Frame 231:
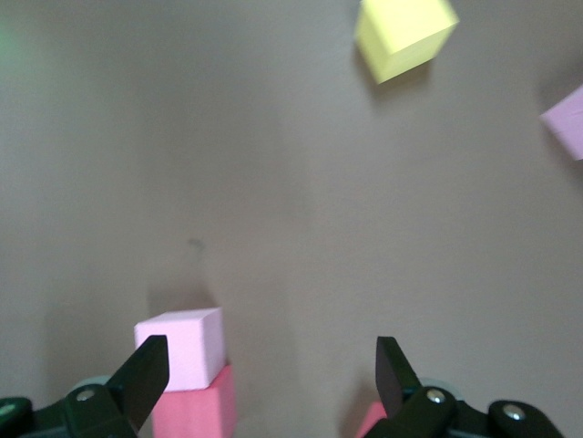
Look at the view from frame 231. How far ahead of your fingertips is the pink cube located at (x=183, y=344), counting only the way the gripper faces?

~13.7 centimeters

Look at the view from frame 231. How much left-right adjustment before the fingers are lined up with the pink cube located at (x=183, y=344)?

8.6 centimeters left

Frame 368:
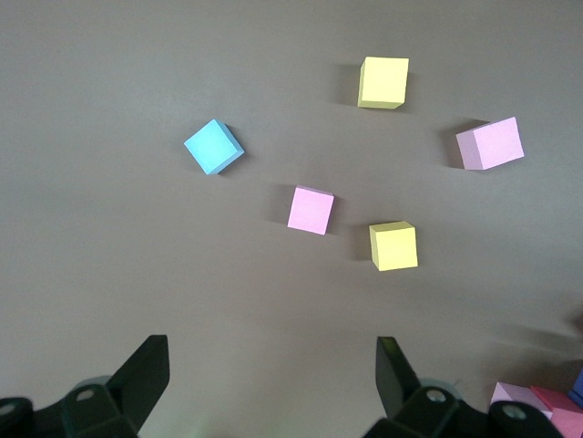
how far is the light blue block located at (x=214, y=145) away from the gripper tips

~42.4 centimeters

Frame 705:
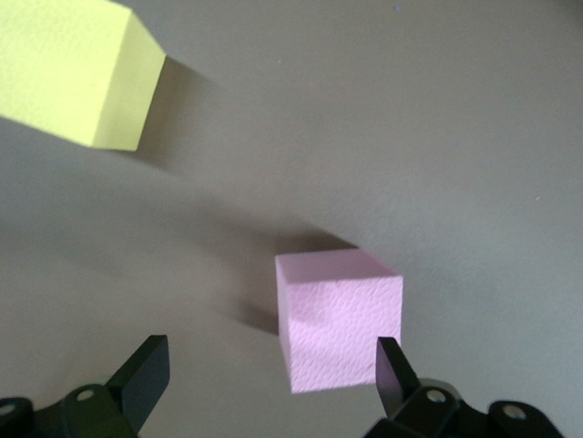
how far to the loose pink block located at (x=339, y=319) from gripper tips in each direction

3.3 centimeters right / 1.2 centimeters up / 1.6 centimeters forward

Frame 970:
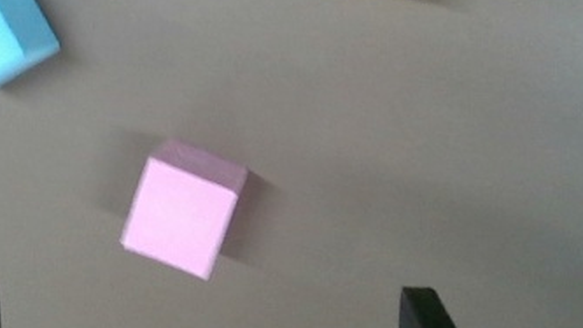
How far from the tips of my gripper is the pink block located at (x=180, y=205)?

~27.1 centimeters

